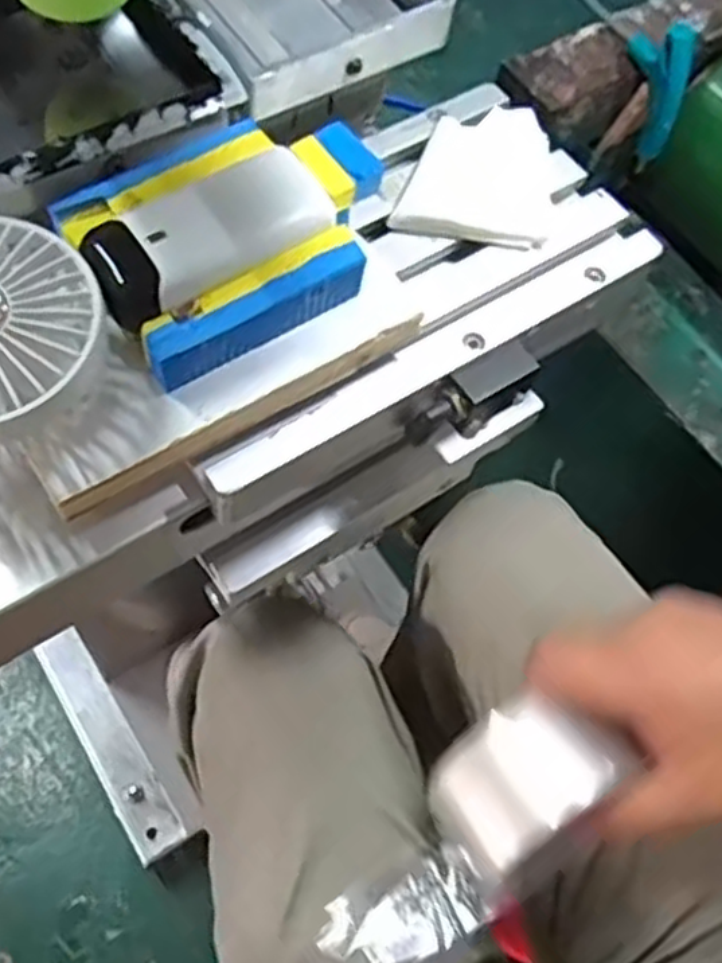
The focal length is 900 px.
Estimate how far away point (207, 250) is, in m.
0.34
